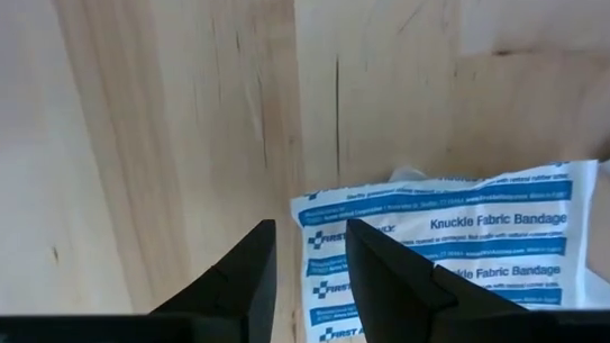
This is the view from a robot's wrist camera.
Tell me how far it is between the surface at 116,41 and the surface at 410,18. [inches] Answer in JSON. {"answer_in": 3.5}
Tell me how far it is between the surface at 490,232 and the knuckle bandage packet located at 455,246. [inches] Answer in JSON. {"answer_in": 0.4}
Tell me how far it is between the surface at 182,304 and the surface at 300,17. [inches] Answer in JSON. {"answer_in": 3.3}
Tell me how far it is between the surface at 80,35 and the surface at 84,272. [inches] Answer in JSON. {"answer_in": 3.4}
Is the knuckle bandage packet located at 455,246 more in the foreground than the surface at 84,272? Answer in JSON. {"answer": true}
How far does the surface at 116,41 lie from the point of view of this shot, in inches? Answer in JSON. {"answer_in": 4.4}
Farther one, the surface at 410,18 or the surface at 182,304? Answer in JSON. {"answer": "surface at 410,18"}
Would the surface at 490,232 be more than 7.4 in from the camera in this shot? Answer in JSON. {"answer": false}
